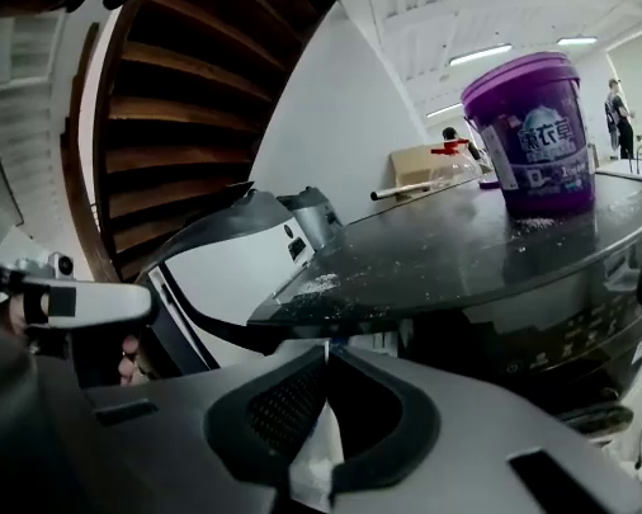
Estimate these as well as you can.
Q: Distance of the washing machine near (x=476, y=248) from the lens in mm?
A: 162 mm
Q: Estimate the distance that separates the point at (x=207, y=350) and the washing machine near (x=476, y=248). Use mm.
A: 691 mm
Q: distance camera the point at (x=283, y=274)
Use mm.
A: 544 mm
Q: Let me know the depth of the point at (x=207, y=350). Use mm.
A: 517 mm
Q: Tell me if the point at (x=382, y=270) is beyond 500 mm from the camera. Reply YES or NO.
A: NO
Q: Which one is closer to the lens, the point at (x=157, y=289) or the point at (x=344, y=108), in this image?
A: the point at (x=157, y=289)
